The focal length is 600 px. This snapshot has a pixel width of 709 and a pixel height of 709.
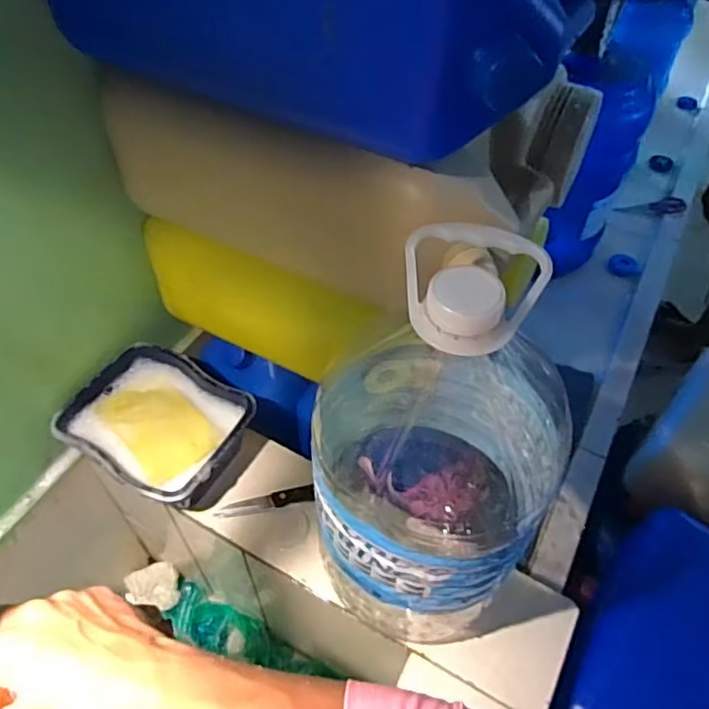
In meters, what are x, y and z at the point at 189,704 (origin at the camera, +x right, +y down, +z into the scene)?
(-0.093, 0.198, 0.338)

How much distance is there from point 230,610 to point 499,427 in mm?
645

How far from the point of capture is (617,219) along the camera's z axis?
1.374m

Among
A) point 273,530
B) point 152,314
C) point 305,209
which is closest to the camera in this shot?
point 305,209

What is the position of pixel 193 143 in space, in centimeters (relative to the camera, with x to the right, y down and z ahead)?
(-15.4, -20.1, 57.1)

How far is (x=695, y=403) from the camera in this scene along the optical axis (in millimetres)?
905

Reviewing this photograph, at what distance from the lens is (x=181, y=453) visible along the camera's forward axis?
0.703 meters

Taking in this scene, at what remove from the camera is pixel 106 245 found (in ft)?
2.443

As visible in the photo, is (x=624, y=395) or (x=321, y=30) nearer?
(x=321, y=30)

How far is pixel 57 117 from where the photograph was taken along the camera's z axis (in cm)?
64.2

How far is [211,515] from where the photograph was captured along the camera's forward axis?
0.727 meters

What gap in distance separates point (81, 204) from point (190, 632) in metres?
0.675

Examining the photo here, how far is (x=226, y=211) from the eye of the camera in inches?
24.03

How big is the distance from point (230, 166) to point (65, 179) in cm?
23.4

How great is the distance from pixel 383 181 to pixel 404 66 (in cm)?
9.7

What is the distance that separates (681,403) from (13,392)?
3.095 ft

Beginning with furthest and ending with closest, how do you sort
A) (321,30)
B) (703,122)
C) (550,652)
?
(703,122) > (550,652) > (321,30)

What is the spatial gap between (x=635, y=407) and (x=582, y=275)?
3.614 feet

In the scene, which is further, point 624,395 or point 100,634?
point 624,395

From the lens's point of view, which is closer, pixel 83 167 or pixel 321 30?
pixel 321 30

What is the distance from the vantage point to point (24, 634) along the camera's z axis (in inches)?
13.33

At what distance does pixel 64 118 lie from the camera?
64.9 cm

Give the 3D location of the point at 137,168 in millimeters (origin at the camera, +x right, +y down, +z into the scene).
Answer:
(-223, -191, 615)
